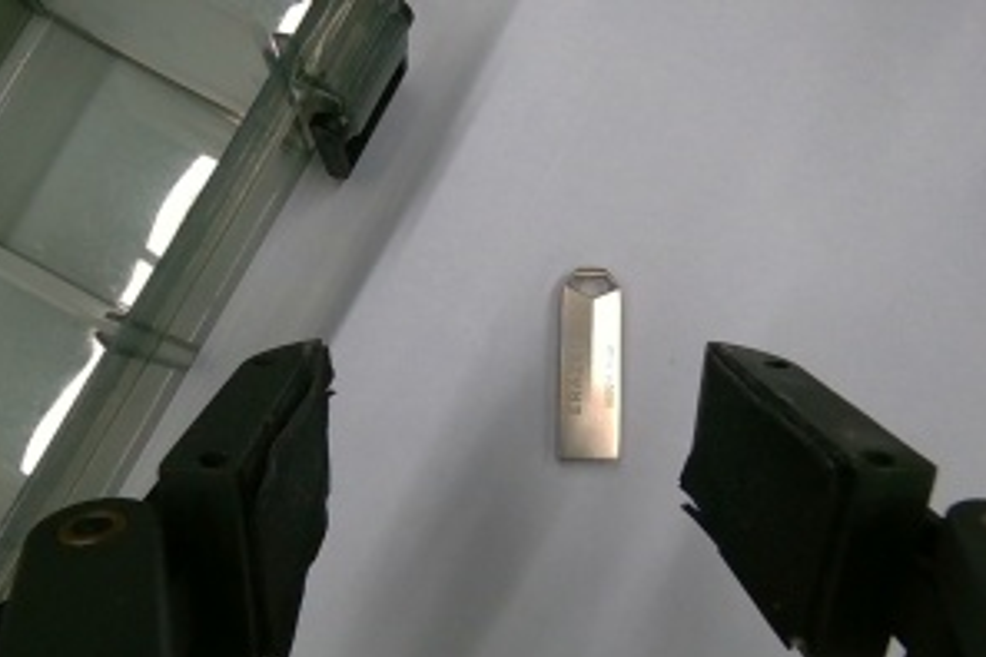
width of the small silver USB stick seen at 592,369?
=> The small silver USB stick seen at 592,369 is roughly 1.2 centimetres across.
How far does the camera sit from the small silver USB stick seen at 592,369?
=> Measured from the camera, the small silver USB stick seen at 592,369 is 14.8 centimetres away.
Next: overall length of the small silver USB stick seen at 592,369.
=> A ruler laid along the small silver USB stick seen at 592,369 would read about 3.9 centimetres.
